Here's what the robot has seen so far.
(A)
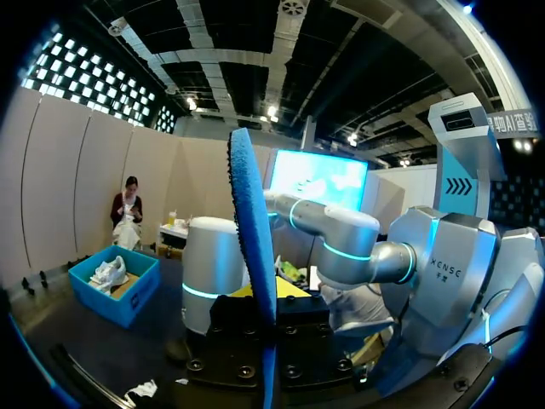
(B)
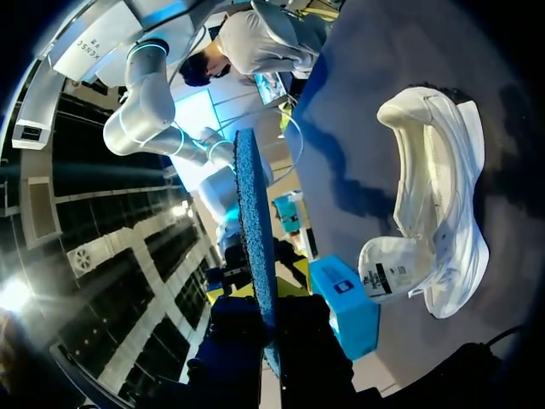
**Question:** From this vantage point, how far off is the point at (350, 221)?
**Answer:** From the viewpoint of this photo, the point at (350, 221) is 51 centimetres away.

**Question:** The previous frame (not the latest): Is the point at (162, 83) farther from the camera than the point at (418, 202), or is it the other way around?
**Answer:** Of the point at (162, 83) and the point at (418, 202), the more distant from the viewpoint is the point at (162, 83).

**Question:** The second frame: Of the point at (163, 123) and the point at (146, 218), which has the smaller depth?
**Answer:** Measured from the camera, the closer of the point at (163, 123) and the point at (146, 218) is the point at (163, 123).

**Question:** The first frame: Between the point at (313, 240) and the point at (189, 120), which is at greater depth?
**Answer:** Depth comparison of the point at (313, 240) and the point at (189, 120): the farther is the point at (189, 120).

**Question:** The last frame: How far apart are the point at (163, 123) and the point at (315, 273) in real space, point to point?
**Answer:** The distance separating the point at (163, 123) and the point at (315, 273) is roughly 68 centimetres.

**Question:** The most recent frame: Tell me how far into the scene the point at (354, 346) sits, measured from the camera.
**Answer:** The picture puts the point at (354, 346) at a depth of 41 centimetres.

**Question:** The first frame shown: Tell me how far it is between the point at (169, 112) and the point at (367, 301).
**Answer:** distance from the point at (169, 112) to the point at (367, 301) is roughly 811 centimetres

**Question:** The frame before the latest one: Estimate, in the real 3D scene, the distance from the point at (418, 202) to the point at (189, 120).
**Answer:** Measured in 3D, the distance from the point at (418, 202) to the point at (189, 120) is 827 centimetres.

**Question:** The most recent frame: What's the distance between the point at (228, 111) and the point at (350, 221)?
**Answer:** The vector from the point at (228, 111) to the point at (350, 221) has a length of 175 centimetres.

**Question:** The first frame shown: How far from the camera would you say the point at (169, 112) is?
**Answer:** In camera coordinates, the point at (169, 112) has a depth of 576 centimetres.

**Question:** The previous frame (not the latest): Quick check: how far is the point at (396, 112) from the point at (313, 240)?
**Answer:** Measured point to point, the point at (396, 112) and the point at (313, 240) are 501 centimetres apart.

